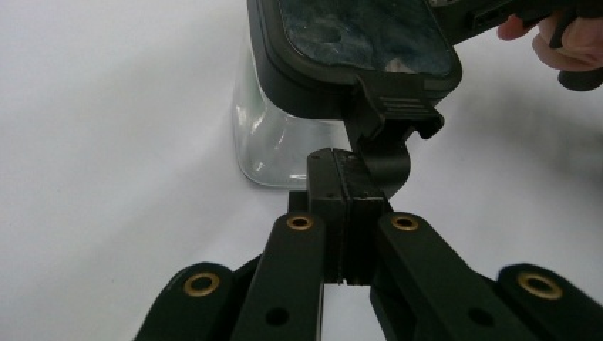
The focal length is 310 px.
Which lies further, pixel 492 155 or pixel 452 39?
pixel 492 155

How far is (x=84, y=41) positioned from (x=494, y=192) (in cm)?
27.4

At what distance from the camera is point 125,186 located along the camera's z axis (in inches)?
5.69

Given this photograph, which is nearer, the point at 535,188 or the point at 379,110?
the point at 379,110

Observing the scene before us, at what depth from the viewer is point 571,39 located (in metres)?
0.147

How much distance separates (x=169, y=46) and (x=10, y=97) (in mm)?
83

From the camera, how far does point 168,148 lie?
0.159 m

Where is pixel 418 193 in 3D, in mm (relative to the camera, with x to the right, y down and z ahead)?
(73, 15, 193)

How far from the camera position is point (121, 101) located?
0.536 ft

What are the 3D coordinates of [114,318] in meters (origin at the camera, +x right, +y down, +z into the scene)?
(-0.074, 0.059, 0.121)

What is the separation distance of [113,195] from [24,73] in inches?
3.23

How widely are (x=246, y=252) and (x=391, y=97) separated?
0.100m

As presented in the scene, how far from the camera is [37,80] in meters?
0.155

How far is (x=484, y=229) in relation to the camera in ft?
0.640

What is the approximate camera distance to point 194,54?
191 millimetres

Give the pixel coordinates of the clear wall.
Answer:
[275,145]

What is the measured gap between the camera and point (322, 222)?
75 millimetres

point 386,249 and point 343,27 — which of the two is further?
point 343,27
